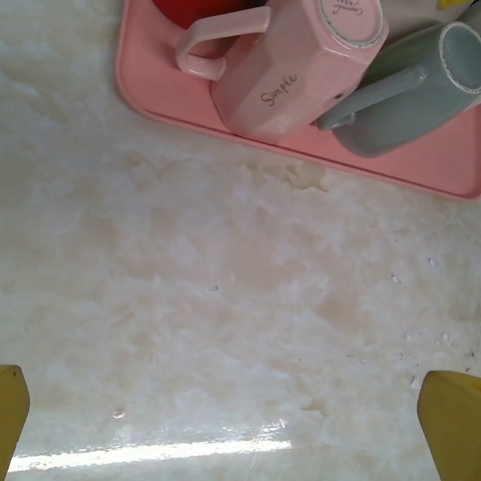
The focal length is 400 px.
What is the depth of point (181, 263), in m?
0.289
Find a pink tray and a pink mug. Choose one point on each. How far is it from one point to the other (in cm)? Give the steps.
Pink tray: pixel (437, 155), depth ≈ 39.6 cm
Pink mug: pixel (292, 69), depth ≈ 23.3 cm
Offset across the image ≈ 17.8 cm
Depth offset = 39.6 − 23.3 = 16.3 cm
Distance = √(offset across the image² + depth offset²) = √(17.8² + 16.3²) = 24.1 cm
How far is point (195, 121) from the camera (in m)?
0.300
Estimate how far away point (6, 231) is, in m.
0.248
